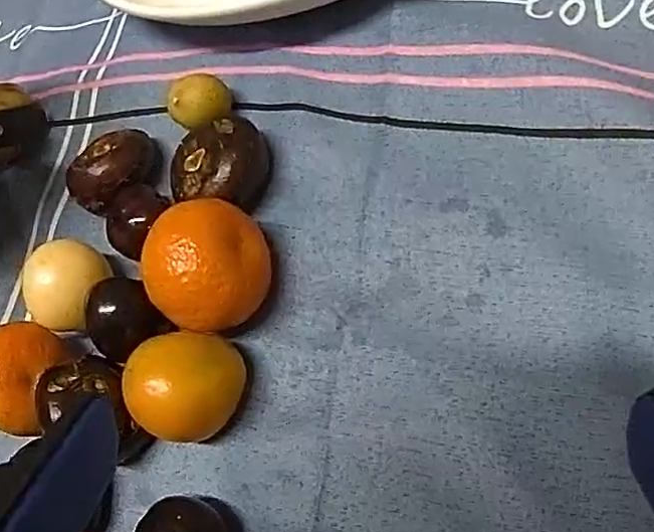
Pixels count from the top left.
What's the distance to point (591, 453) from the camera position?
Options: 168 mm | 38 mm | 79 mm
168 mm
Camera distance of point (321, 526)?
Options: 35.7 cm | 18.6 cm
18.6 cm
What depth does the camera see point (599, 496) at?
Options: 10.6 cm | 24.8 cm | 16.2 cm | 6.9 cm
16.2 cm
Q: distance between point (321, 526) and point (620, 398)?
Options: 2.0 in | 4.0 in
4.0 in
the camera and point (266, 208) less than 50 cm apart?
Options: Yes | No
Yes
